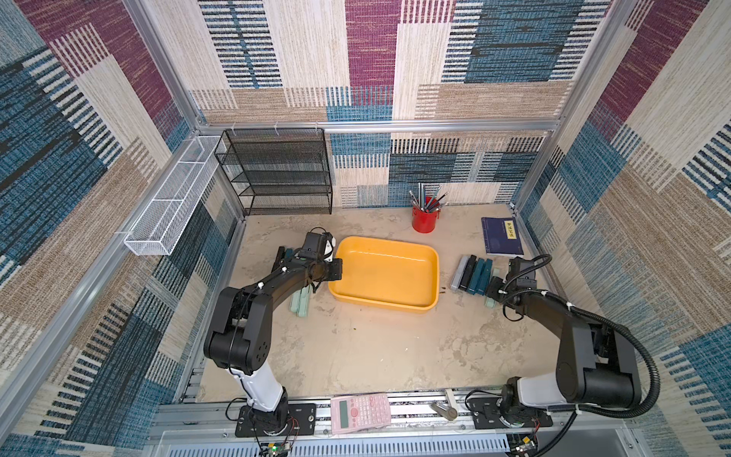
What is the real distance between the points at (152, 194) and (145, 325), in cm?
33.3
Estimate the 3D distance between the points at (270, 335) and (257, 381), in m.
0.113
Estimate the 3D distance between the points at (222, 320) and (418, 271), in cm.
68.7
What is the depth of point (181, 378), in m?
0.863
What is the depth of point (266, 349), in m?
0.511
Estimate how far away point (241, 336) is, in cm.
49.1
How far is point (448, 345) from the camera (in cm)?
87.3
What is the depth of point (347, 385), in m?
0.802
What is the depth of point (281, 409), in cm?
65.7
